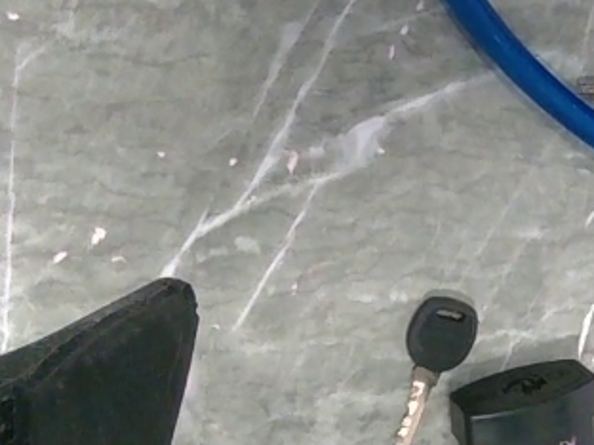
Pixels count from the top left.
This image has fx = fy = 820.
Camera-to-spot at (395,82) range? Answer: 293 mm
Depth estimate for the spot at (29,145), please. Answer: 275 mm
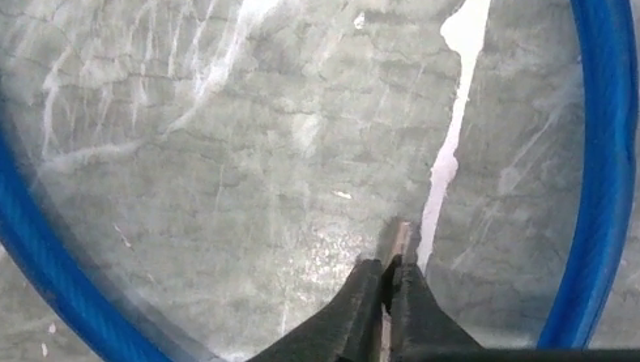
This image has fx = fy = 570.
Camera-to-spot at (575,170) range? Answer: 135 mm
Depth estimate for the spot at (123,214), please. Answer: 172 mm
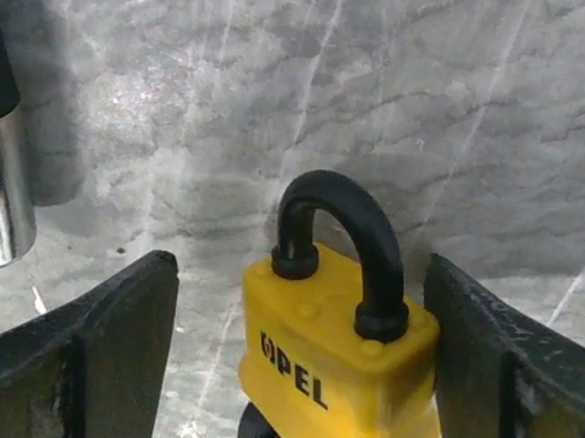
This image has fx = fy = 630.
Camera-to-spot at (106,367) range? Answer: 99 mm
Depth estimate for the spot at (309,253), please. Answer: 139 mm
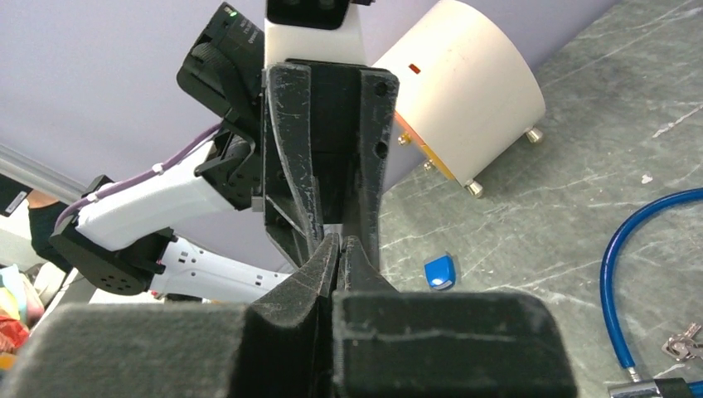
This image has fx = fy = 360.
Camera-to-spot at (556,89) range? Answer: 617 mm
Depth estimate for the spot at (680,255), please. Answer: 377 mm
